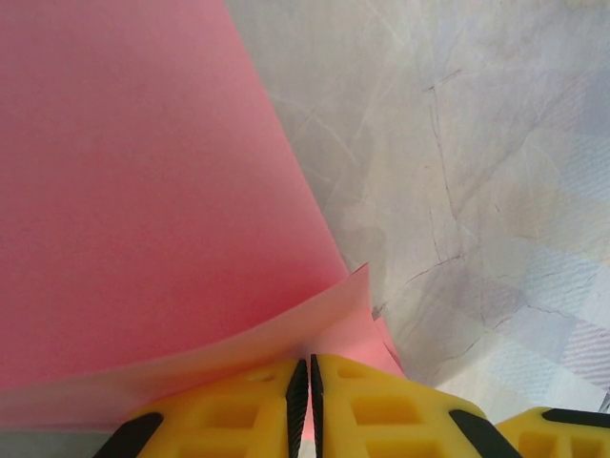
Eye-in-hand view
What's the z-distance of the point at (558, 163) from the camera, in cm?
Around 14.7 cm
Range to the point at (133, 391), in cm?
Around 6.6 cm
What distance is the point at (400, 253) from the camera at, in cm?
Around 10.2 cm
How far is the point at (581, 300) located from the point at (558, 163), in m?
Around 0.146 m
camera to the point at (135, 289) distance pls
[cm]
Around 6.1 cm
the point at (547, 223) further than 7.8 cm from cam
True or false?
True
